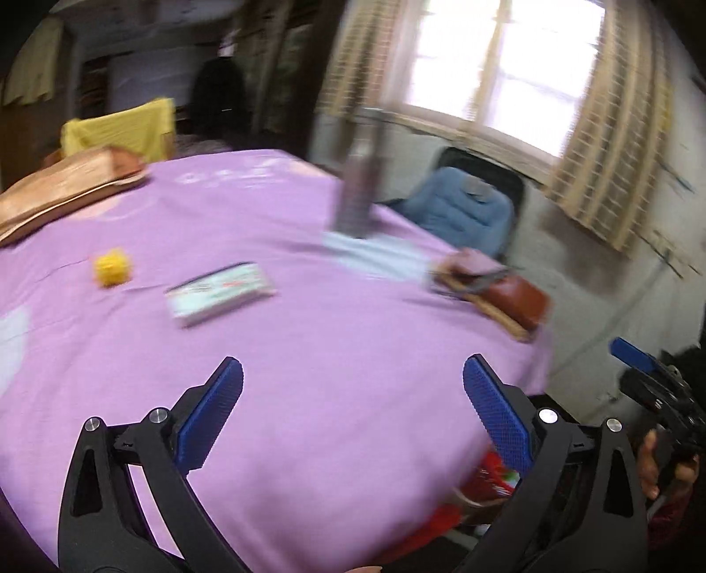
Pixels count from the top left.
1. Where along the depth axis is the point at x=393, y=245, counting from the camera?
439mm
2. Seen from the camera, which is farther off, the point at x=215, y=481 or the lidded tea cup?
not in frame
3. Depth of the grey metal bottle from the viewer?
399mm
4. distance from camera to the purple tablecloth @ x=309, y=353?
245mm
